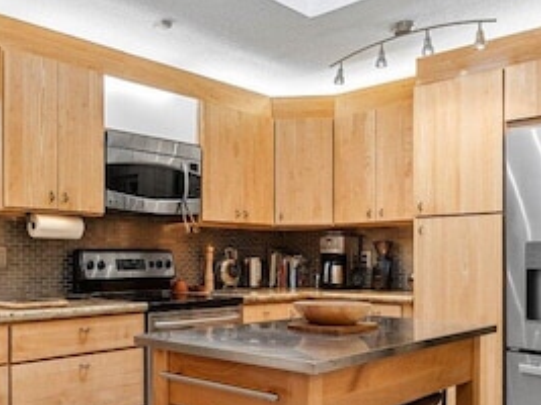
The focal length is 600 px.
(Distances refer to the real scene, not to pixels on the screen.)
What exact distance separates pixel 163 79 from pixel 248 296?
4.85 feet

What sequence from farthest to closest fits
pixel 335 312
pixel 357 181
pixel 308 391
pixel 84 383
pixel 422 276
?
pixel 357 181 > pixel 422 276 > pixel 84 383 > pixel 335 312 > pixel 308 391

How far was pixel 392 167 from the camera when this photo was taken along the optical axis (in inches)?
177

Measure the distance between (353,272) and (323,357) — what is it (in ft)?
10.9

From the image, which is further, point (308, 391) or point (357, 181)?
point (357, 181)

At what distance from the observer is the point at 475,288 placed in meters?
3.69

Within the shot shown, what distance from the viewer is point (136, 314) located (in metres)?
3.04

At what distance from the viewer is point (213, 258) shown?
4.50 m

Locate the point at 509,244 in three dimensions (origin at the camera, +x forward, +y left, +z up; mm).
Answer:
(3584, -1205, -243)

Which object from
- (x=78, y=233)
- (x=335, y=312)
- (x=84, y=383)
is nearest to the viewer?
(x=335, y=312)

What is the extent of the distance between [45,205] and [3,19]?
0.97 m

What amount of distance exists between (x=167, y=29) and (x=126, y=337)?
1755mm

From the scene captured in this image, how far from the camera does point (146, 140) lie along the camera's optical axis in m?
3.65

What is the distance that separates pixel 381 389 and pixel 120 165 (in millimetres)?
2146

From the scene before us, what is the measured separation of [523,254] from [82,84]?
8.19ft

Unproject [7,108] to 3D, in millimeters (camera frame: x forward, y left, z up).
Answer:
(2890, 1321, 483)

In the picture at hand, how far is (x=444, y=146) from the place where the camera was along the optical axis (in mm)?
3903

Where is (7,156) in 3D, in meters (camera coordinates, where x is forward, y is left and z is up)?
(2.87, 1.32, 0.24)

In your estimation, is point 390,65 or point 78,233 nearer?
point 78,233

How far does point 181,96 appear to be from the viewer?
4.06 meters

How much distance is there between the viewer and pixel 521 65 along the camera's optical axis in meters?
3.70

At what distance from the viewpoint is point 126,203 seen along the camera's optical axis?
3.48 m

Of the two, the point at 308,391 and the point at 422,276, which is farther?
the point at 422,276
